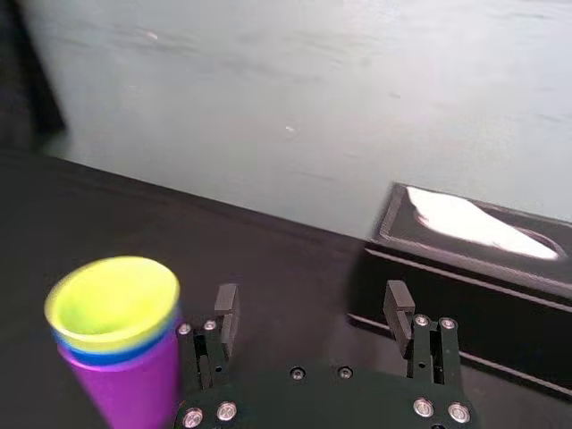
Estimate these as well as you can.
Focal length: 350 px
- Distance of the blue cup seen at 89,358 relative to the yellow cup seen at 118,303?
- 0.055 meters
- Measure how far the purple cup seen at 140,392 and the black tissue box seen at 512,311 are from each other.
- 0.254 meters
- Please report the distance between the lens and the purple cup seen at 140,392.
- 0.195 meters
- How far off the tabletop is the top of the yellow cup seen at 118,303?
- 0.106 meters
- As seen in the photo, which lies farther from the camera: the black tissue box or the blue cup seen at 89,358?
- The black tissue box
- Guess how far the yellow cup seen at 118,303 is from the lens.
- 0.224 meters
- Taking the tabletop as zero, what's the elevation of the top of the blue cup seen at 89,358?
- 0.093 meters
